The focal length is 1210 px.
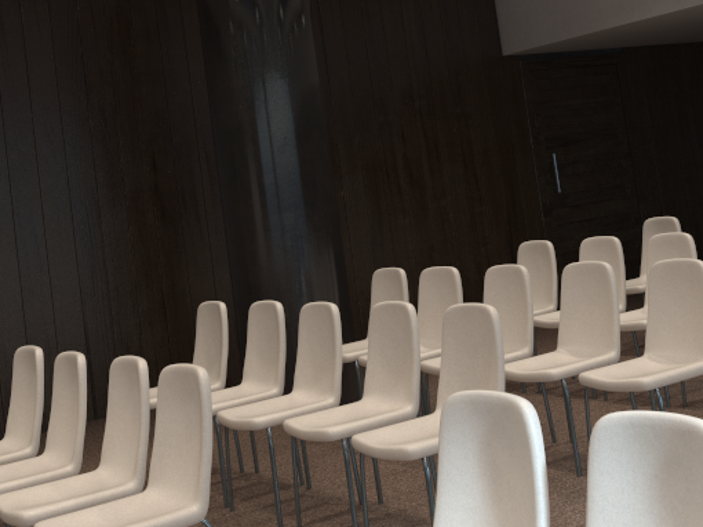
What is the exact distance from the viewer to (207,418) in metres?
4.11

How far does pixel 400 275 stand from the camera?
7.42m

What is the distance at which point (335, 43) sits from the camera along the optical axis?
406 inches

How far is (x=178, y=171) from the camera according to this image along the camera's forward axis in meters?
9.56

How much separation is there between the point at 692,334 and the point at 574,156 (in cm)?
648

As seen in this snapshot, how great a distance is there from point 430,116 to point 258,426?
580 centimetres

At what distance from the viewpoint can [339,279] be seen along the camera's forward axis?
328 inches

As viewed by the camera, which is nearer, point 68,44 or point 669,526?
point 669,526

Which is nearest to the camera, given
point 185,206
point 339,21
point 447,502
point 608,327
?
point 447,502

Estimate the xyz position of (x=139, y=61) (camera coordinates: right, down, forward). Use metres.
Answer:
(-1.65, -1.57, 9.39)

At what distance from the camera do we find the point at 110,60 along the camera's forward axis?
927 centimetres

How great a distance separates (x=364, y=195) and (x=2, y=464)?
5.38m

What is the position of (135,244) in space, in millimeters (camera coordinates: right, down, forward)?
(-1637, -156, 9373)

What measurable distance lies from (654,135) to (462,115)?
246cm

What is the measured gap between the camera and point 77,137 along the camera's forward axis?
9.14 m

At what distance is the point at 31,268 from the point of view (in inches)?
353

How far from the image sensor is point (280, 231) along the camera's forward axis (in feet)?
26.5

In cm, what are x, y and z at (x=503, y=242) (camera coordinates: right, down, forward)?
(141, -20, 1122)

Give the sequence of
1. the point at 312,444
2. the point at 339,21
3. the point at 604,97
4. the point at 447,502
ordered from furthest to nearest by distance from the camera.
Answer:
the point at 604,97
the point at 339,21
the point at 312,444
the point at 447,502

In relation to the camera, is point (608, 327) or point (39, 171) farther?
point (39, 171)

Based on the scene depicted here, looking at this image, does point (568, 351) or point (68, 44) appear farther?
point (68, 44)

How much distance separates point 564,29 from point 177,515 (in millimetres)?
7471

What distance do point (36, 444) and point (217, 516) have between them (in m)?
0.90
